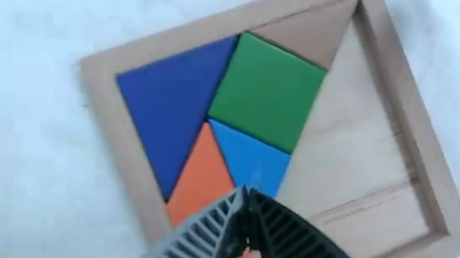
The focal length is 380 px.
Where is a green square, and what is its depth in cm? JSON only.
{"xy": [267, 90], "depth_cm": 14.9}
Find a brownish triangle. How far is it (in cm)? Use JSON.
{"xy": [314, 28], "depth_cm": 15.4}
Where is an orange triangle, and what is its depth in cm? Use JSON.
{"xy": [200, 184], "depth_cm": 14.3}
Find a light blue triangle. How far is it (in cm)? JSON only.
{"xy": [251, 163], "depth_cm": 14.6}
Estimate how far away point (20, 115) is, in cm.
14.5
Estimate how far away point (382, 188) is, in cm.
15.9
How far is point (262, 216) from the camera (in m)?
0.111
